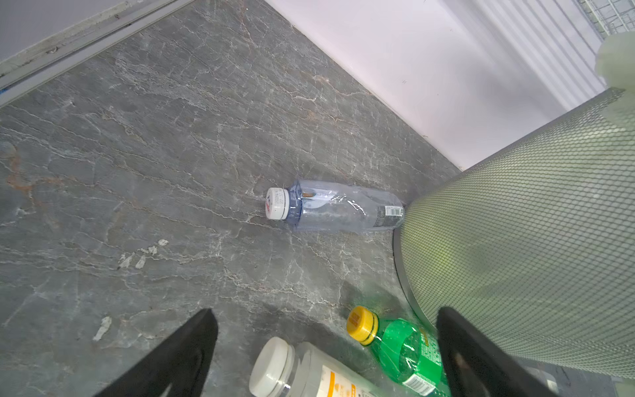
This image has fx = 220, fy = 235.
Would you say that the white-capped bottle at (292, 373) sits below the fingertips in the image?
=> Yes
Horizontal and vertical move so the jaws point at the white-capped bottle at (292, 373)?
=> 0.9 inches left; 4.6 inches down
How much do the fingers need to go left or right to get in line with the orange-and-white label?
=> 0.5 inches right
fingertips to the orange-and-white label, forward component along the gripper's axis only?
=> Approximately 1.5 inches
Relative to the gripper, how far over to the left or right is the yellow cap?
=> 1.7 inches right
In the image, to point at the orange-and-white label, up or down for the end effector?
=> Down
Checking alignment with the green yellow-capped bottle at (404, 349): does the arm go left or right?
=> Right
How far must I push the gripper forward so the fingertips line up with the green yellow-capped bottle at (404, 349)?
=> Approximately 3.0 inches
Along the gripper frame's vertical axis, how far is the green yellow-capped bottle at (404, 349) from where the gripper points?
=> 5.7 inches down
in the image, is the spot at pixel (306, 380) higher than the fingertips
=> No
